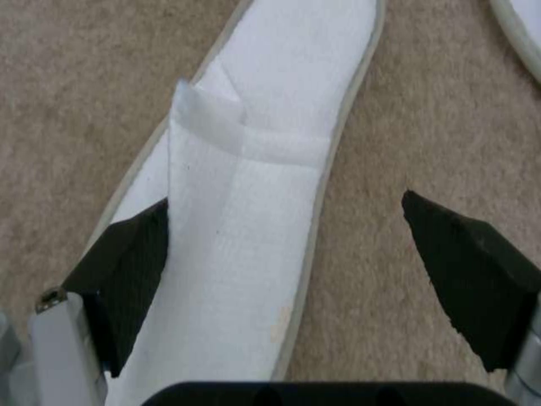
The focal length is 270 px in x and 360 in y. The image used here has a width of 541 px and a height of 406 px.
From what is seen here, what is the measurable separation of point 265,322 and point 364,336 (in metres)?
0.064

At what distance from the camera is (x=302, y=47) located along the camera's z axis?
179mm

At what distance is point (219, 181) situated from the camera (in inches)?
5.82

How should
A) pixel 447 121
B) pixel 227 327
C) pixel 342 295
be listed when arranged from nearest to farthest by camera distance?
pixel 227 327, pixel 342 295, pixel 447 121

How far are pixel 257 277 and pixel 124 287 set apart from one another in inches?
2.95

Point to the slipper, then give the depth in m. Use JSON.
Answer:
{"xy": [247, 225], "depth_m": 0.150}

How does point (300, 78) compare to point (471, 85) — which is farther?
point (471, 85)

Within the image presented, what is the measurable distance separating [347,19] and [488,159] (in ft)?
0.419

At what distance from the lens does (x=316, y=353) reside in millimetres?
158

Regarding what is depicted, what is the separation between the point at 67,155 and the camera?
0.161m

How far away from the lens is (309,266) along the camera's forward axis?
155 mm

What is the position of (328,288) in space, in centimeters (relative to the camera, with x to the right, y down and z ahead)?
(3.4, 3.9, 16.6)

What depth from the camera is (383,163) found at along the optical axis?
7.33 inches

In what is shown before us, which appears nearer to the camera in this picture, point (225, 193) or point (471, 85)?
point (225, 193)

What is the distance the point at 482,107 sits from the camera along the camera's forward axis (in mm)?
205

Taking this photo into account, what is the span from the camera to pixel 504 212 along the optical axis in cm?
19.1

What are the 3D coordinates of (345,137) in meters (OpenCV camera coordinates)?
(0.050, -0.033, 0.186)

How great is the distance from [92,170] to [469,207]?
24.6cm
